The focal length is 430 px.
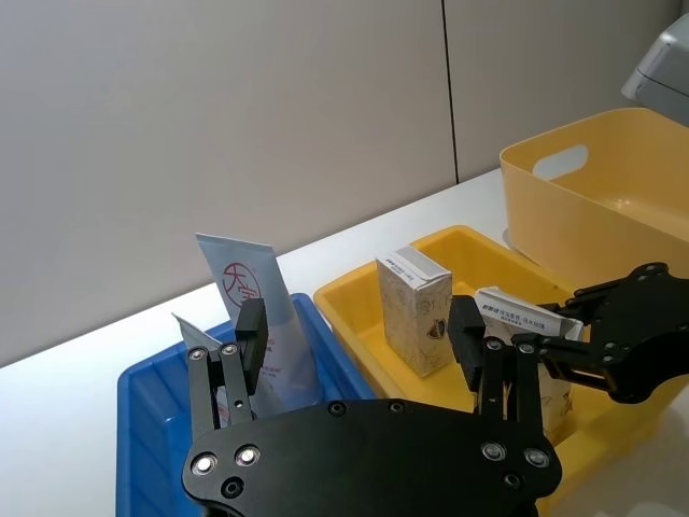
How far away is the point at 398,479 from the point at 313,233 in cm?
53.4

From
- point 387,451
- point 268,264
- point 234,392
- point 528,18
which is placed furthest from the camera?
point 528,18

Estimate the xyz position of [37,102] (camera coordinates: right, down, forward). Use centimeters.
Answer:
(-30.0, -15.4, 41.1)

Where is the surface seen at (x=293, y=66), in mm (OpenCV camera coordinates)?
(-61, -233, 509)

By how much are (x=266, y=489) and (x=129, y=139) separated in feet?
1.517

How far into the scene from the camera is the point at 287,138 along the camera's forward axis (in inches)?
21.44

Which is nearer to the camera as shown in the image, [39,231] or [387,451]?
[387,451]

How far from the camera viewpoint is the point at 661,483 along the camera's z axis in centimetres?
27.9

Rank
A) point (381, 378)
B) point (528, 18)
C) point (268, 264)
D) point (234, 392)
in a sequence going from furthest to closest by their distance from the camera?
point (528, 18), point (381, 378), point (268, 264), point (234, 392)

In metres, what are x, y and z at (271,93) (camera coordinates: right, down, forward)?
(-0.087, -0.202, 0.512)

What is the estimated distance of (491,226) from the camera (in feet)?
1.884

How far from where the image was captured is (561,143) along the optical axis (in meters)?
0.493

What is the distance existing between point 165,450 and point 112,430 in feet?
0.252

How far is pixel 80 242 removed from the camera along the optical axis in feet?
1.587

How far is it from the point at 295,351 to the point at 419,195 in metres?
0.439

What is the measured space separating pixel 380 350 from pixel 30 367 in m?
0.402

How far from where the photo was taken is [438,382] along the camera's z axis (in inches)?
14.39

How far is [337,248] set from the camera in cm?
59.1

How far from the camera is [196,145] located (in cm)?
50.0

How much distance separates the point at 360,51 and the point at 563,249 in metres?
0.342

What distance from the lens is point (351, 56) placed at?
53.2 centimetres

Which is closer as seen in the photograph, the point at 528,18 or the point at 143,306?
the point at 143,306

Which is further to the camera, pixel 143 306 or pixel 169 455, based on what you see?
pixel 143 306
